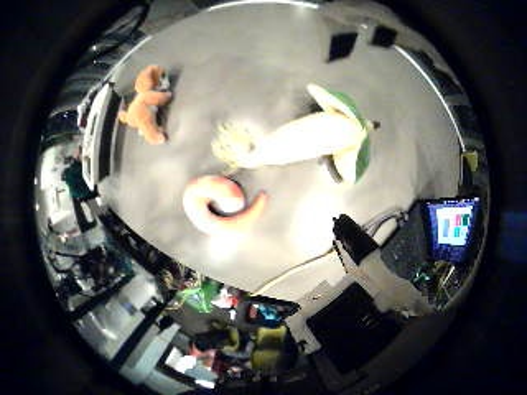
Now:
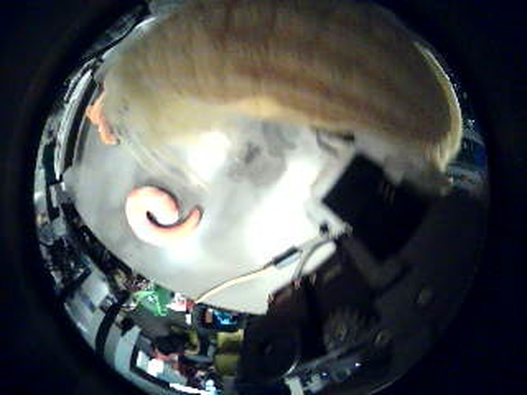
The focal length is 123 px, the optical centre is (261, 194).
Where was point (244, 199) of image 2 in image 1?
[311, 180]
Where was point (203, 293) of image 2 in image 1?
[262, 285]
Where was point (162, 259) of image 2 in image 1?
[221, 252]
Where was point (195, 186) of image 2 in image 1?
[259, 172]
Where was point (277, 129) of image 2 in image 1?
hidden
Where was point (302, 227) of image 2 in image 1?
[366, 206]
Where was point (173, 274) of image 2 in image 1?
[233, 266]
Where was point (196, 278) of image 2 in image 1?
[258, 269]
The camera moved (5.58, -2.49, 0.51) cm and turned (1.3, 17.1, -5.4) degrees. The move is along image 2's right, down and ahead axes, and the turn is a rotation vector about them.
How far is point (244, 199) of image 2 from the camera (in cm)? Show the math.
Same point in image 1: (311, 180)
Lens distortion: small
With the camera's turn undone = (311, 180) rotated by (-1.3, -17.1, 5.4) degrees = (273, 186)
Parallax in x = 273 - 244 = 29 px
Pixels from centre = 273 - 261 = 12 px
Depth = (focal length × move right - pixels from centre × move ahead) / parallax = (123 × 5.58 - 12 × 0.51) / 29 = (686.34 - 6.12) / 29 = 680.22 / 29 = 23.5 cm
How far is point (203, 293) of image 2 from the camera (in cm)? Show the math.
Same point in image 1: (262, 285)
Lens distortion: too large to triangulate
Estimated depth ≈ 25.6 cm
